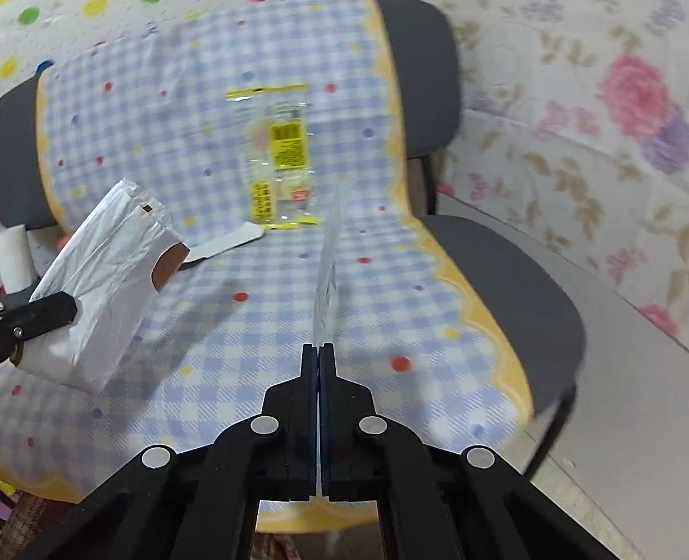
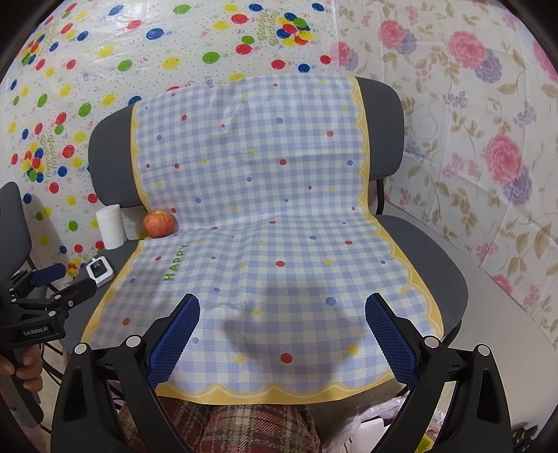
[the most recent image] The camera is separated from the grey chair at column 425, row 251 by 14 inches.
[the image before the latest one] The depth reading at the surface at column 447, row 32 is 16 inches.
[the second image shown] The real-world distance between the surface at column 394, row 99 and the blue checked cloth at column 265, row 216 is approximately 18 inches.
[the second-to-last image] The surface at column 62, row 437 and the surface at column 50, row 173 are 17 inches apart.
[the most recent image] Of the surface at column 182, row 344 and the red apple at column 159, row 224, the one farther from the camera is the red apple at column 159, row 224.
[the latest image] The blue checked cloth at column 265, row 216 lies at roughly 21 inches from the camera.
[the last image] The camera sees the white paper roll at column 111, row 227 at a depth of 17 inches.
